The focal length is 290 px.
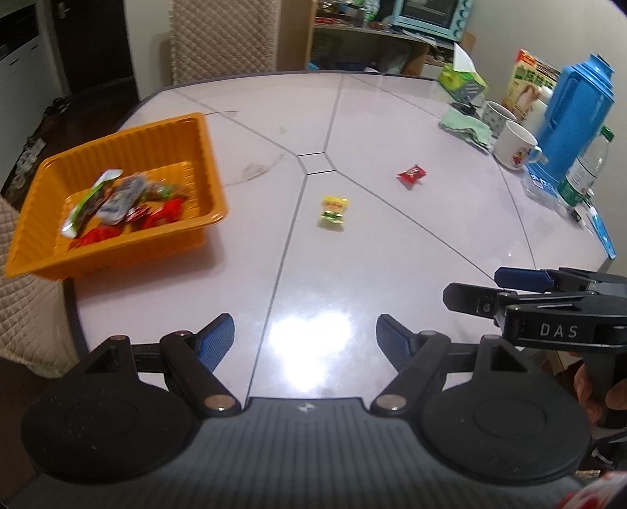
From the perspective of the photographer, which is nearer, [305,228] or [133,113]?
[305,228]

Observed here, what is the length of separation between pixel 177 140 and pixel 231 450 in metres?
0.415

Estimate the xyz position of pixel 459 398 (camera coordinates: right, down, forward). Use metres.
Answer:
(0.036, 0.036, 0.055)

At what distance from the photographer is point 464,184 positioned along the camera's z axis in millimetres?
445

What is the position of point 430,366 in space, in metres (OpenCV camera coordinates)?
(0.036, 0.035, 0.075)

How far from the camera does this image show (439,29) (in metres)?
1.038

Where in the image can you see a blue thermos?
[576,98]

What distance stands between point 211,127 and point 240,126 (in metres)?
0.052

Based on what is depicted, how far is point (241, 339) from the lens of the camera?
265 millimetres

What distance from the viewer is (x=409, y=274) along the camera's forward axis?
327 mm

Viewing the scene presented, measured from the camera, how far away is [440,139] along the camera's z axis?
523 millimetres

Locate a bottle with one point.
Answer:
(584, 172)

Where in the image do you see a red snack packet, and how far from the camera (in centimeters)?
(411,174), 41.1 centimeters

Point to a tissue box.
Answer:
[463, 84]

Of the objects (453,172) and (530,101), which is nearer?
(453,172)

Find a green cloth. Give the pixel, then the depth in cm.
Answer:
(466, 127), 52.2 cm

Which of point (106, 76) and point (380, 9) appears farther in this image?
point (106, 76)

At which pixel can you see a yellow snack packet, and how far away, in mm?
[333, 208], 353 mm

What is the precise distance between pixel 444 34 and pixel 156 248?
1.581 metres

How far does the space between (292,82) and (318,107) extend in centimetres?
13.7

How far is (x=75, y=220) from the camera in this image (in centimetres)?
28.2

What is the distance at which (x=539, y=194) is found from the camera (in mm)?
446

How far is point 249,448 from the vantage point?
0.150 feet
